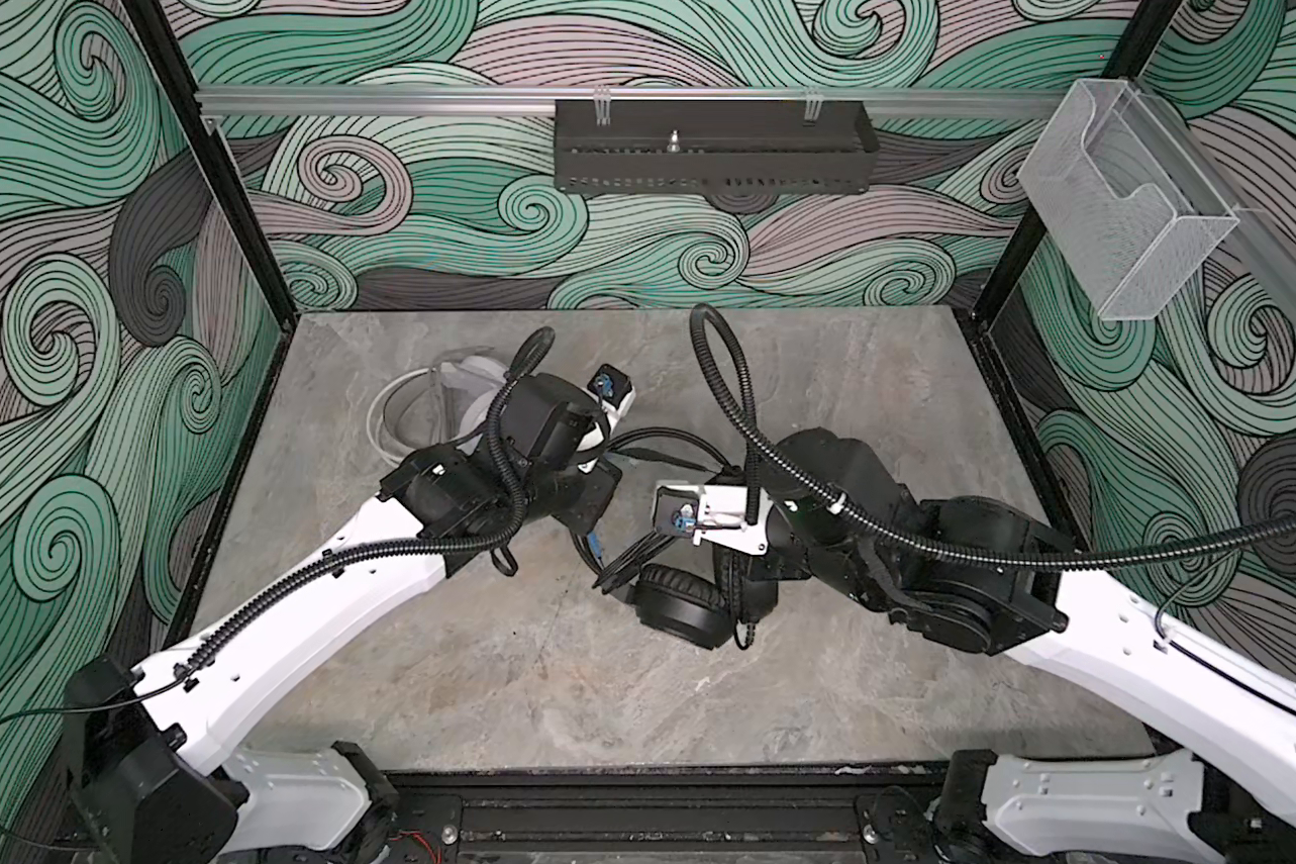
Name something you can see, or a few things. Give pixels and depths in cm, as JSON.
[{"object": "black base rail", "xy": [451, 824], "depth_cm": 74.8}]
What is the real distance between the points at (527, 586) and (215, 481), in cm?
49.9
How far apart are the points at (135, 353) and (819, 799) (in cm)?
93.5
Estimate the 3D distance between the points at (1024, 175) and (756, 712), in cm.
80.4
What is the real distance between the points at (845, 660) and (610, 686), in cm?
28.1
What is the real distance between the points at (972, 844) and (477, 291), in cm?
97.4
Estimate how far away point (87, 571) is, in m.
0.803
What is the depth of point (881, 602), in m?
0.481
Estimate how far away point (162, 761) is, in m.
0.382
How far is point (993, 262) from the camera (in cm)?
121.9
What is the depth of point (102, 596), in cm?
82.8
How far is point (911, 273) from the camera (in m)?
1.251
